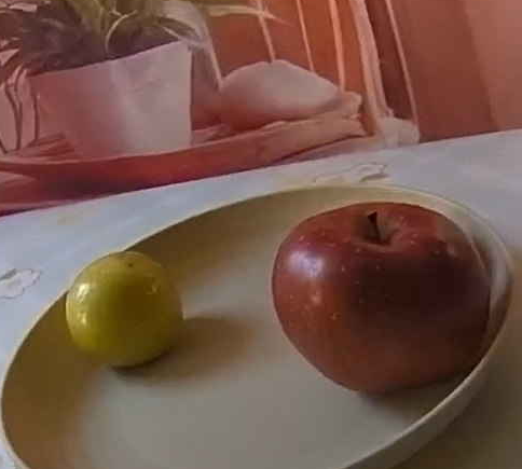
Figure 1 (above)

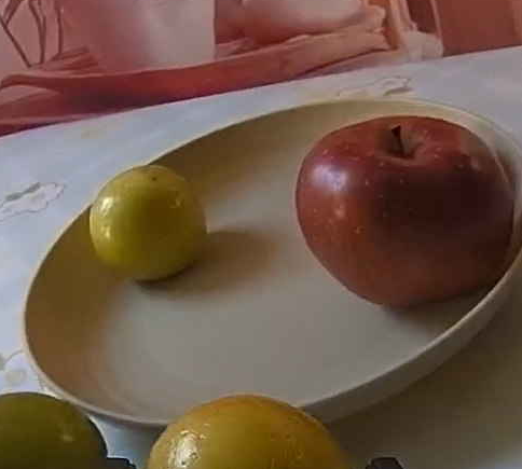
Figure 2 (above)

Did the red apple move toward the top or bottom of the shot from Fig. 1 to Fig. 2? top
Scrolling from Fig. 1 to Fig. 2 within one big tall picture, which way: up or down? down
